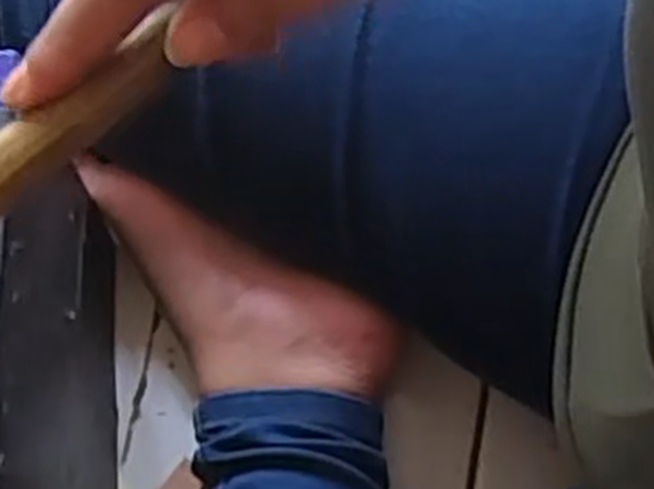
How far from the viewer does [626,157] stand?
393mm

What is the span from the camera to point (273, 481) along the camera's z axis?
465mm

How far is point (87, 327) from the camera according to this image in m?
0.530

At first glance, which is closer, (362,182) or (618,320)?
(618,320)

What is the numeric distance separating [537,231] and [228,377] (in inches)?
6.57

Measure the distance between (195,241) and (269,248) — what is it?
0.126ft

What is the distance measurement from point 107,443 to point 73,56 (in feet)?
1.095

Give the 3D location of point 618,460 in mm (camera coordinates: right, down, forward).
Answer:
(100, 74, 353)

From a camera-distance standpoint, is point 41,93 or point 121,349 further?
point 121,349

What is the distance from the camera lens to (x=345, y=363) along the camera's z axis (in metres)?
0.486

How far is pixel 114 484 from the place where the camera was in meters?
0.527

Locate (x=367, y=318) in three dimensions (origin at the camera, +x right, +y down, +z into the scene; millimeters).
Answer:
(19, 35, 487)

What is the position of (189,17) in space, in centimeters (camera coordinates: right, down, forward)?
(-3.2, -5.3, 23.9)

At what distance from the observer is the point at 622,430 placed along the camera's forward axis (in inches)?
13.58

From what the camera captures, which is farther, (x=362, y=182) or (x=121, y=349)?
(x=121, y=349)

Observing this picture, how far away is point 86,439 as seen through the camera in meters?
0.528

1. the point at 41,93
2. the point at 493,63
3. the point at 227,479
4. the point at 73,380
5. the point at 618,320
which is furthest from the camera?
the point at 73,380

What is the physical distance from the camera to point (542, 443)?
0.528 m

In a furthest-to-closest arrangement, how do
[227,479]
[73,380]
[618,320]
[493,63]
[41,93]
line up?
[73,380]
[227,479]
[493,63]
[618,320]
[41,93]

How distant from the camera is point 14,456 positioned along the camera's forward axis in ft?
1.691

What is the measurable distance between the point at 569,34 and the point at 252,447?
0.751ft

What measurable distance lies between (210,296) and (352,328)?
0.236ft

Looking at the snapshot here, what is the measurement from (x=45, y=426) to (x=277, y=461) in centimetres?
13.2
